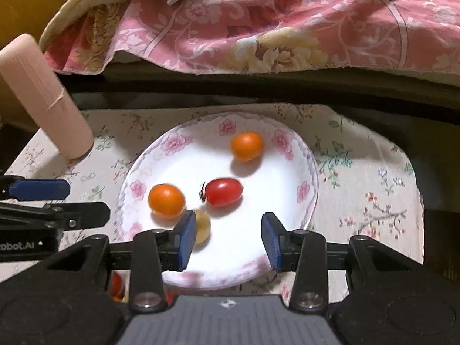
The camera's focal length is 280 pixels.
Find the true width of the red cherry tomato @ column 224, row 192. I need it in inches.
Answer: 1.0
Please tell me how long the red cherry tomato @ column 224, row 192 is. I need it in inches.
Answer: 1.4
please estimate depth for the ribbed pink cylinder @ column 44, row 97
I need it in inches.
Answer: 10.7
